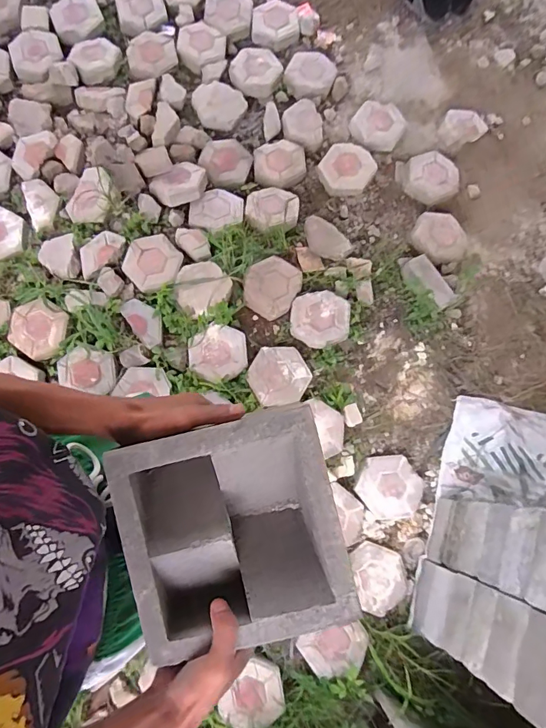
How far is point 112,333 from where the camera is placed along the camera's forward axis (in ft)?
4.749

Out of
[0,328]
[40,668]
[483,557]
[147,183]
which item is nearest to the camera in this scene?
[40,668]

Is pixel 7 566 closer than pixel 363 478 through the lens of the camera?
Yes

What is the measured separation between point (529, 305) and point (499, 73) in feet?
3.351

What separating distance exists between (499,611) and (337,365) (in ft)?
2.642

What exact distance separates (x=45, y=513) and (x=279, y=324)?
4.153 feet

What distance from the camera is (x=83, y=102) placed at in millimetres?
1660

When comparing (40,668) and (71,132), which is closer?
(40,668)

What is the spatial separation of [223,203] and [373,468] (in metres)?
1.073

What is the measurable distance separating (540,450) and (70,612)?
1627mm

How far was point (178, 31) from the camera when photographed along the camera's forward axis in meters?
1.809

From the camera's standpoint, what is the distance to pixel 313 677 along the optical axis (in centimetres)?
127.3

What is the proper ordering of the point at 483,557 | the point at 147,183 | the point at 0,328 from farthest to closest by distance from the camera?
the point at 147,183 → the point at 0,328 → the point at 483,557

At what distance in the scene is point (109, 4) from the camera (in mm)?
1798

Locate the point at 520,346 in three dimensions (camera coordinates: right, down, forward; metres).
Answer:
(0.834, -0.045, 1.641)

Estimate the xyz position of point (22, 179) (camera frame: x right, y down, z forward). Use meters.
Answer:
(-0.936, -0.671, 1.548)

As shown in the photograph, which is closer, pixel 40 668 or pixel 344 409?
pixel 40 668

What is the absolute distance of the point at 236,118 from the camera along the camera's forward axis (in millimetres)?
1788

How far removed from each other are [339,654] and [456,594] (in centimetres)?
38.3

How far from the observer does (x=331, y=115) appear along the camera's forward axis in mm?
1839

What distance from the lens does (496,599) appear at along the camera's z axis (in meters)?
1.063

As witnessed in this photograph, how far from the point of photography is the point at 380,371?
5.143 ft

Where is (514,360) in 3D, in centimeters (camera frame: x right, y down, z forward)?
(80.6, 0.2, 161.9)
